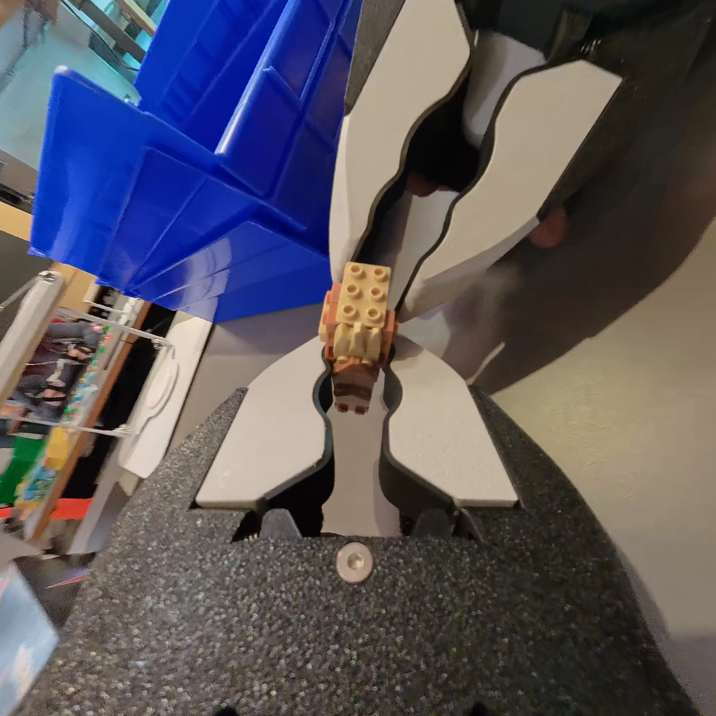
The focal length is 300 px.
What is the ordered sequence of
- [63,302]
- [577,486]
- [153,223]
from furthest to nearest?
[63,302] > [153,223] > [577,486]

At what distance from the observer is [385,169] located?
100mm

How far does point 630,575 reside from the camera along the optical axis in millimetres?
101

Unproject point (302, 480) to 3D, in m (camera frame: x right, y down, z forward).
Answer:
(-0.012, 0.028, 0.067)

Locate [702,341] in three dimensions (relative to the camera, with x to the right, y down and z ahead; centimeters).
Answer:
(12.6, -0.6, 11.0)

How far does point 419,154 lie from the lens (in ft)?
0.382

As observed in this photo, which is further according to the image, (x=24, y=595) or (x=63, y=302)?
(x=63, y=302)

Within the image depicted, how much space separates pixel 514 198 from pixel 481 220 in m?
0.011

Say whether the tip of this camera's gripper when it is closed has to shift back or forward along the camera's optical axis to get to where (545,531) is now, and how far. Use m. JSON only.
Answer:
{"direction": "back", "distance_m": 0.086}

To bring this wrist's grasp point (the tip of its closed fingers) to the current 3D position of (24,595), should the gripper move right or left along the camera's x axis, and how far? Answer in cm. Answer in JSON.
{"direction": "left", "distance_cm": 28.1}

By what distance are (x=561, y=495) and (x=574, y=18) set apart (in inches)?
5.06

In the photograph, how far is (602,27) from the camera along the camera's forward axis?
0.087 meters

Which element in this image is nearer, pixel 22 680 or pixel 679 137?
pixel 679 137

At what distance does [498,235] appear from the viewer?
0.097 m

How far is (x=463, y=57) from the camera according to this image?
91 millimetres

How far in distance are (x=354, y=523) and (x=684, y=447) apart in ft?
0.482

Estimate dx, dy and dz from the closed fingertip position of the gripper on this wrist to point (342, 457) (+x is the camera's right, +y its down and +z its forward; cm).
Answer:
(-0.9, 7.3, 4.9)

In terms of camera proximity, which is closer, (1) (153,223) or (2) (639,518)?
(2) (639,518)

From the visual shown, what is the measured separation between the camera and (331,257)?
116mm

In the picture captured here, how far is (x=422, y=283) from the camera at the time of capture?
10.4cm

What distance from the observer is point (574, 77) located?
0.286ft

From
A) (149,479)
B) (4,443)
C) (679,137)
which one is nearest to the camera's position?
(149,479)

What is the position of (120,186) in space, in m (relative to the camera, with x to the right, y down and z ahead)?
(-0.128, -0.093, 0.162)

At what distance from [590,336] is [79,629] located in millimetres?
177

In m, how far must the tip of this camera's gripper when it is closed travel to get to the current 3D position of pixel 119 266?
0.260

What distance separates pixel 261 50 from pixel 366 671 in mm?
386

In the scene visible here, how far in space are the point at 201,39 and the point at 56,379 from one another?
6.436 feet
